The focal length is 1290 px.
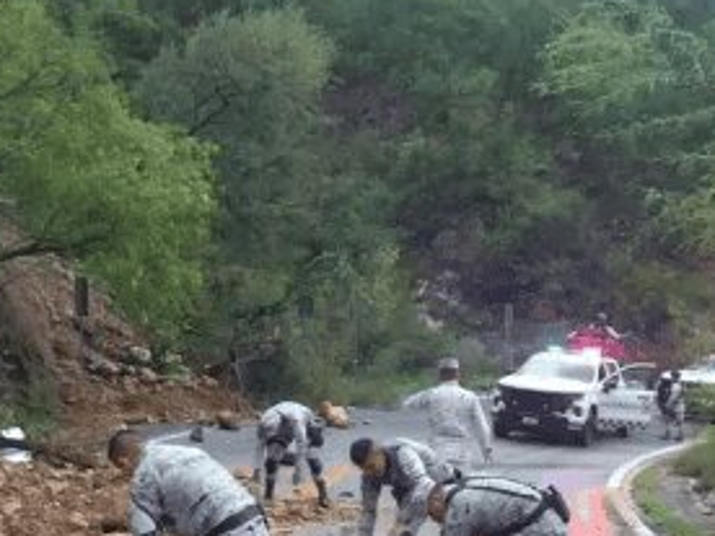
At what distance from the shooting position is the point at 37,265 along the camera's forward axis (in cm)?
2814

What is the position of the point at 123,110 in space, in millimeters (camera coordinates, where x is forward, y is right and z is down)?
(23112, -4140, -2769)

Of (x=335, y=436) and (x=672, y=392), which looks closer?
(x=335, y=436)

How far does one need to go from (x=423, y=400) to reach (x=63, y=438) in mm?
10455

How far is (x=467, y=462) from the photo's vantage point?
11100mm

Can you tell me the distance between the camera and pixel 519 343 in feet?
149

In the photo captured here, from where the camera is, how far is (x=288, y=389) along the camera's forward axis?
3227cm

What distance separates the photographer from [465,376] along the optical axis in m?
40.1

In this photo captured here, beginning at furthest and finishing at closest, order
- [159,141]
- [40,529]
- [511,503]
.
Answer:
[159,141]
[40,529]
[511,503]

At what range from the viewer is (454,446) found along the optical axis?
11.1 m

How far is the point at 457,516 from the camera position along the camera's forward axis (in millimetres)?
8229

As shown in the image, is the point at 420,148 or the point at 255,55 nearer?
the point at 255,55

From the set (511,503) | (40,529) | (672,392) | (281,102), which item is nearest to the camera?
(511,503)

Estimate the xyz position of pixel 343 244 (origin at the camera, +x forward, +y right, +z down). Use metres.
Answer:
(36.94, -0.41, -0.64)

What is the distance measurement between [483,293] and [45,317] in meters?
20.2

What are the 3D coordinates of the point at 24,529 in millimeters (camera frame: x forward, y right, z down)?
(10413, -2730, 2140)

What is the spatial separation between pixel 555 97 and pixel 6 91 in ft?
104

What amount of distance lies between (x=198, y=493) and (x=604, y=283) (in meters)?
42.4

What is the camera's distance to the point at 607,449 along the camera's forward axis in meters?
25.7

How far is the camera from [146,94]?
33.5 m

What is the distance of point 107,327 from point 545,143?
68.7 feet

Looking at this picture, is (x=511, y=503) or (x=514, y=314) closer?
(x=511, y=503)

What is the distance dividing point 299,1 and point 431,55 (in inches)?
209
